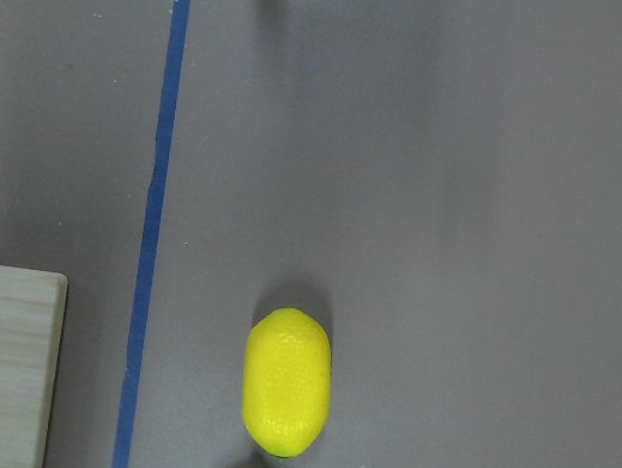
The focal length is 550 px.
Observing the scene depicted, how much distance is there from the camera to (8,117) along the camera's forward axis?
34.8 centimetres

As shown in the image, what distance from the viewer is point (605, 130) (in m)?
0.364

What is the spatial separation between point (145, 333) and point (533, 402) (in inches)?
9.98

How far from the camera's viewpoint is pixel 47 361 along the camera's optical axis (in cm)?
32.9

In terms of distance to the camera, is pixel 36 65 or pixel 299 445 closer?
pixel 299 445

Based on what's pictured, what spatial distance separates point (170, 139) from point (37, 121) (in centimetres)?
8.1

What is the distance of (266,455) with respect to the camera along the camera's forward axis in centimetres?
34.5

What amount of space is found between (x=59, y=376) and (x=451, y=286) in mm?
251

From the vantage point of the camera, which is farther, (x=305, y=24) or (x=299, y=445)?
(x=305, y=24)

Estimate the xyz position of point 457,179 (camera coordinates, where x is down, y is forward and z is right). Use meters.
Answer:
(-0.036, 0.358, 0.096)

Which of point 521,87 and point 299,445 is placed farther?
point 521,87

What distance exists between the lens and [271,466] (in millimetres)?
345

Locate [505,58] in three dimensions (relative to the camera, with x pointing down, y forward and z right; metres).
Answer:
(-0.116, 0.362, 0.128)

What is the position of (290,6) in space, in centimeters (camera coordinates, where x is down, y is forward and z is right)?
(-14.5, 35.7, -1.3)

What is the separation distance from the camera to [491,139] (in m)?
0.360

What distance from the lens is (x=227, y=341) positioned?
1.142 ft

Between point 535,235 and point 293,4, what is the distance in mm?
217

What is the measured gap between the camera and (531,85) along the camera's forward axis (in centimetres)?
36.3

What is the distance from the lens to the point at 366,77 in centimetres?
35.8

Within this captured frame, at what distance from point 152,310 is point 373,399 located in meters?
0.150

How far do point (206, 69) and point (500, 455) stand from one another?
0.311 metres
